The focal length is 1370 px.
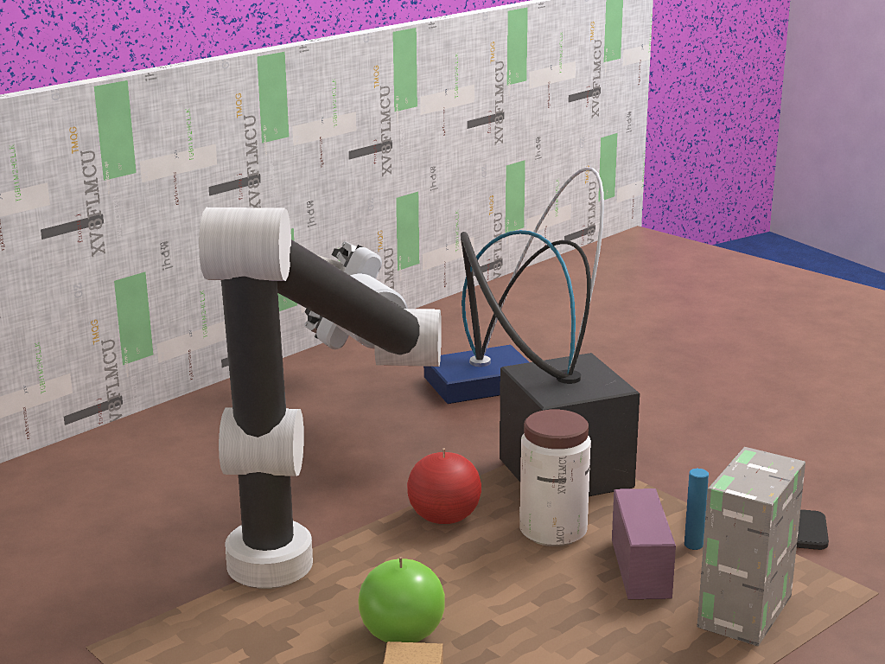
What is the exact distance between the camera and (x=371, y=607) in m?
1.23

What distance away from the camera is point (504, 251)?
216.4 centimetres

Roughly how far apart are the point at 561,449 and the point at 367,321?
240 mm

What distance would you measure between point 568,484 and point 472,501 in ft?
0.37

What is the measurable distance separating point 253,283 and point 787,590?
0.58 metres

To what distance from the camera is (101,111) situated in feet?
5.16

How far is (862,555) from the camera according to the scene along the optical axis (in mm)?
1400

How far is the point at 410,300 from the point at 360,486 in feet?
1.78

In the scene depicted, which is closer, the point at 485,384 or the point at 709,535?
the point at 709,535

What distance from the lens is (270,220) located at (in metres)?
1.21

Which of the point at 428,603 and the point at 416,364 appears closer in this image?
the point at 428,603

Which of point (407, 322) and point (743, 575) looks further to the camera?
point (407, 322)

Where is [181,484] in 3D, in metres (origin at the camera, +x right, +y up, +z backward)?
(-0.296, -0.172, -1.547)

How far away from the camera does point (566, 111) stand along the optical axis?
218.4 cm

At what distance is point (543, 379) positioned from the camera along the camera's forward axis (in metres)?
1.52

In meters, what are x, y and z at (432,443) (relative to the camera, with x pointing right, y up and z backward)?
(-0.012, -0.134, -1.637)

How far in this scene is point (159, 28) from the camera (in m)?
3.57
